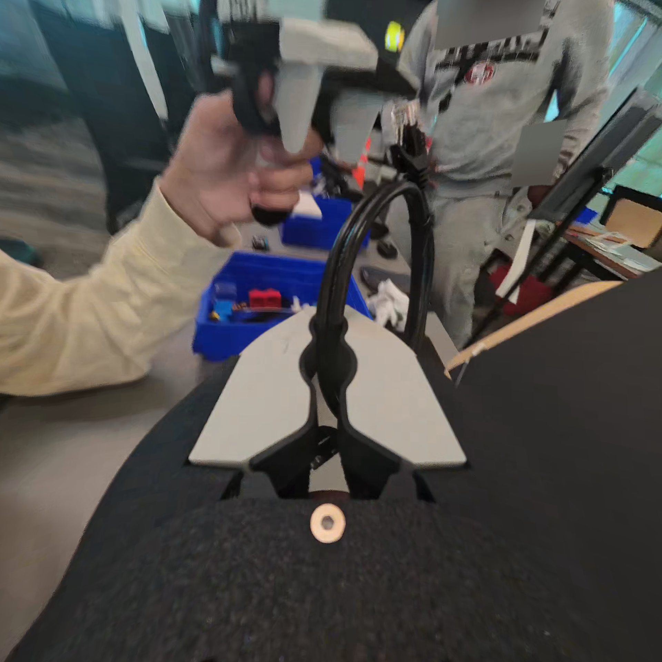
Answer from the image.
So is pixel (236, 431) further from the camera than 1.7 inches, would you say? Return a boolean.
true

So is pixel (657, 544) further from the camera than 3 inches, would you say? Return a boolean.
true

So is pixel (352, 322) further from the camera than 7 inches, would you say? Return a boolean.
false

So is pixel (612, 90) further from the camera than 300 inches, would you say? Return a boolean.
false

